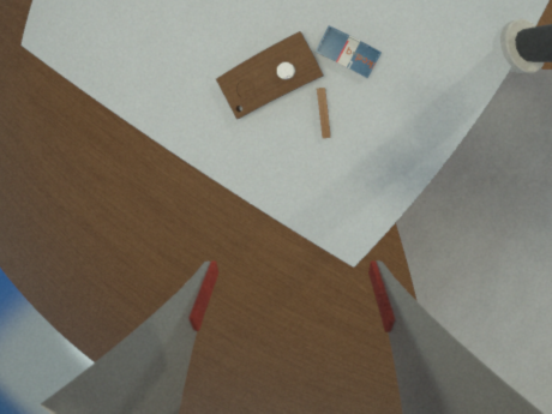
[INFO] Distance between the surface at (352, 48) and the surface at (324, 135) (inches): 5.5
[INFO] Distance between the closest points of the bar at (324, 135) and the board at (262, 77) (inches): 0.5
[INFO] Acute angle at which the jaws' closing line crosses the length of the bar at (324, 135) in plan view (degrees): 83
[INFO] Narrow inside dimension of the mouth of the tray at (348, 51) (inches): 1.6
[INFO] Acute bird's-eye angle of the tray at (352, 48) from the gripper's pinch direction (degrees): 27
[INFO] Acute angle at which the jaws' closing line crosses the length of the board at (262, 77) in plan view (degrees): 26
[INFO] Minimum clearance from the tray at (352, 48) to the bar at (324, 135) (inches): 1.7
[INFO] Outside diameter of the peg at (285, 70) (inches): 1.0
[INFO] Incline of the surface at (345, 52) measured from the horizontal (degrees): 0
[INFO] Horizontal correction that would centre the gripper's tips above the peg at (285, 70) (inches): 4.4
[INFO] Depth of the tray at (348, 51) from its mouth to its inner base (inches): 0.3
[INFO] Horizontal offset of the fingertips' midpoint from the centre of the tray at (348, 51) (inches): 4.8
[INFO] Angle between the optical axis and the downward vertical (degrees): 29
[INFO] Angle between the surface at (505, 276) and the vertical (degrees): 0
